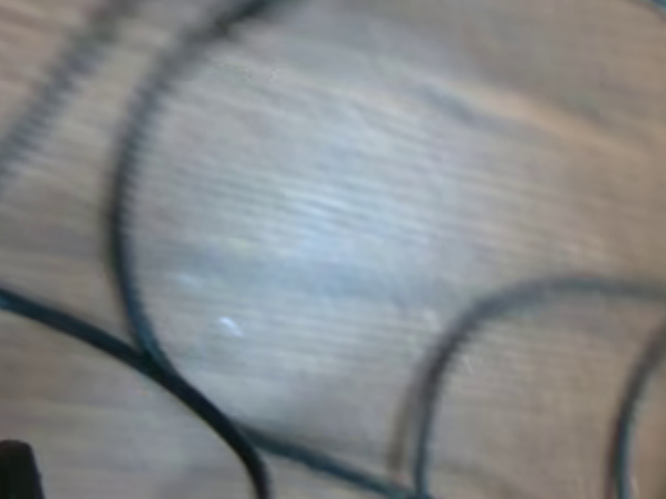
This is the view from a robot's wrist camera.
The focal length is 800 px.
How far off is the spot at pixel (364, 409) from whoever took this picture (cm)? 26.3 cm
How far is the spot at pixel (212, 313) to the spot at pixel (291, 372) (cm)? 3.1 cm
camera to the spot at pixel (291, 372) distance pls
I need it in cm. 25.9 cm
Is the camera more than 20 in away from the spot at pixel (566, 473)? No
